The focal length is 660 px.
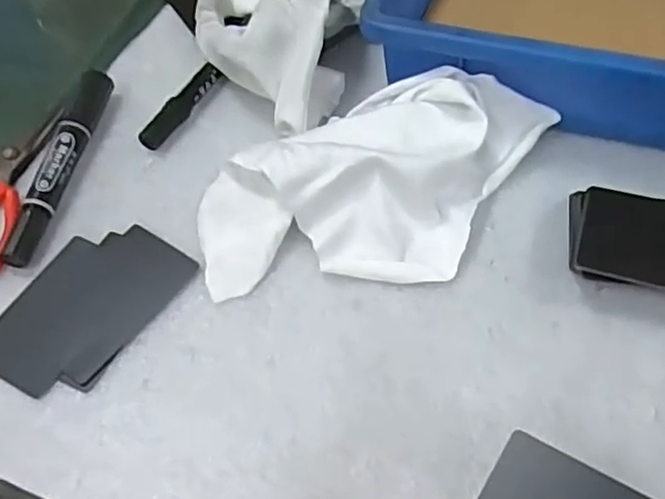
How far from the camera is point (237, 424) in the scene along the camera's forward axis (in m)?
0.316

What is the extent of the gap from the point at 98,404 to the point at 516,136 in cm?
26.8

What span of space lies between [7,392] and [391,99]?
25.5 centimetres

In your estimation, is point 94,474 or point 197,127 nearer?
point 94,474

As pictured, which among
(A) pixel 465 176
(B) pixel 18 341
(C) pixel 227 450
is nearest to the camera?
(C) pixel 227 450

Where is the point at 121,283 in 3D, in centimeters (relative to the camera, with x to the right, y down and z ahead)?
(-11.5, 1.8, 36.6)

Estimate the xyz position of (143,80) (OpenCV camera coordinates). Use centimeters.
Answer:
(-12.8, -11.4, 45.5)

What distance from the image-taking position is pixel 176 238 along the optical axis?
1.240ft

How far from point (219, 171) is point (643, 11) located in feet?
0.970

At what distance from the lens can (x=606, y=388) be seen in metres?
0.307

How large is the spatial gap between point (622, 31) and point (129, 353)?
1.172 feet

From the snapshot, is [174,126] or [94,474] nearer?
[94,474]

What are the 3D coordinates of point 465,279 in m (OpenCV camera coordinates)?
(0.071, 0.016, 0.347)

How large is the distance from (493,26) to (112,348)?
11.78 inches

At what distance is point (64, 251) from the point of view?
381 millimetres

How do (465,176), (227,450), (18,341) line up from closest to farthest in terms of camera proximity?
(227,450)
(18,341)
(465,176)

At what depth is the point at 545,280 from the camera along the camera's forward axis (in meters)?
0.342

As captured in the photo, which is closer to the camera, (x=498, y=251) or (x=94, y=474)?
(x=94, y=474)

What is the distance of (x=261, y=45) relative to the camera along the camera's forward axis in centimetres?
39.8

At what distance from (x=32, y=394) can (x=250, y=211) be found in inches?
5.71

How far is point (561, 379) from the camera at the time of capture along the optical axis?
0.310m

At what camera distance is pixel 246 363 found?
1.097 feet

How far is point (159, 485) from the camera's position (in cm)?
30.3
